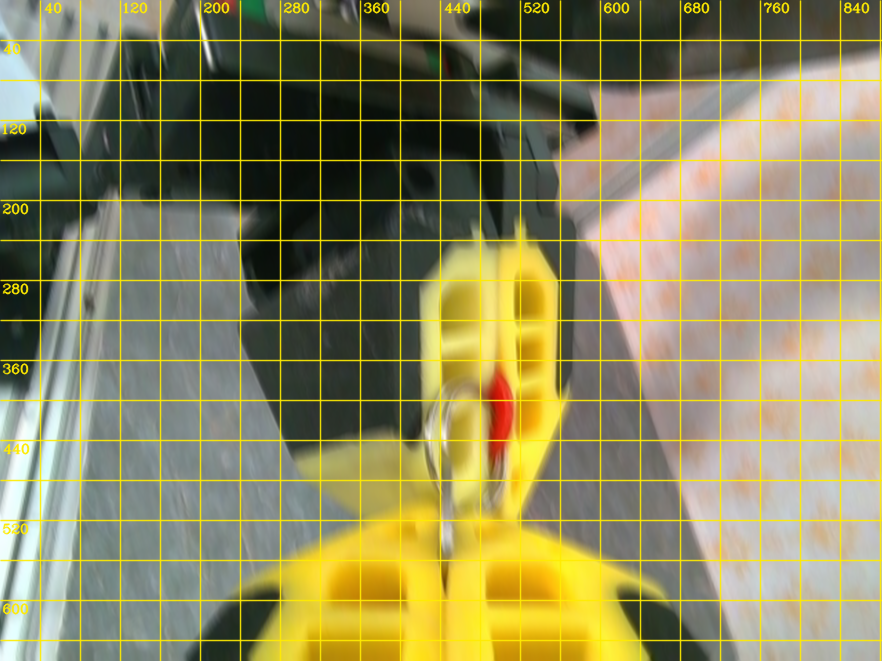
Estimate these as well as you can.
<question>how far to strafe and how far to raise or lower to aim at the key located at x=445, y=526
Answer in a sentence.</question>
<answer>Aiming the tool tip at the key located at x=445, y=526 without moving forward requires 0.000 m to the left and 0.014 m up.</answer>
